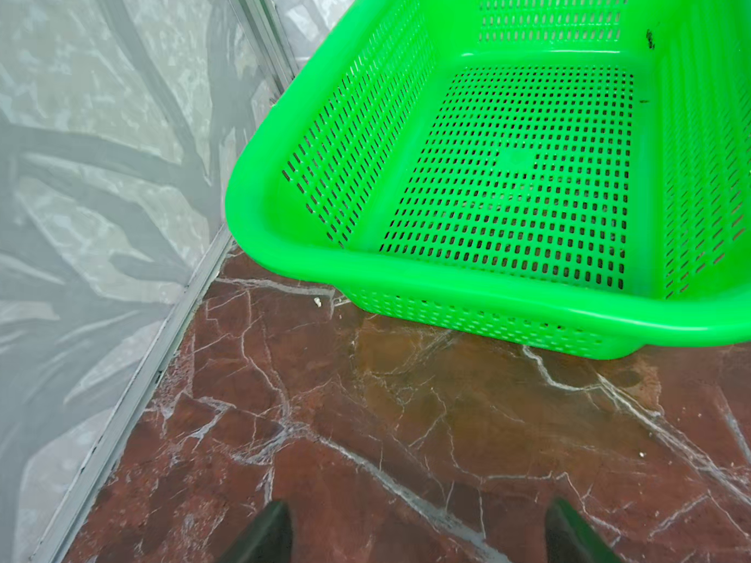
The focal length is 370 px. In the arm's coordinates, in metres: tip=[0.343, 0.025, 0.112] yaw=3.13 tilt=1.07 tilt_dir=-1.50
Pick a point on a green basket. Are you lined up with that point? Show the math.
Green basket: at (519, 303)
Where the gripper would land if it went straight down: (447, 551)
Gap right in the picture ≈ 0.037 m
Gap up in the picture ≈ 0.063 m
Picture right, in the arm's axes = (cos(yaw), sin(yaw)) = (cos(3.13), sin(3.13)) = (-1.000, 0.012)
Picture up, in the arm's axes = (-sin(yaw), cos(yaw)) = (-0.012, -1.000)
Move = gap right × picture right + gap up × picture up = 0.037 × (-1.000, 0.012) + 0.063 × (-0.012, -1.000) = (-0.038, -0.063) m
Goal = tip + move = (0.343, 0.025) + (-0.038, -0.063) = (0.305, -0.038) m
Length of the move = √((-0.038)² + (-0.063)²) = 0.074 m
Lined up (within 0.02 m)? 0.074 ≥ 0.02, so no
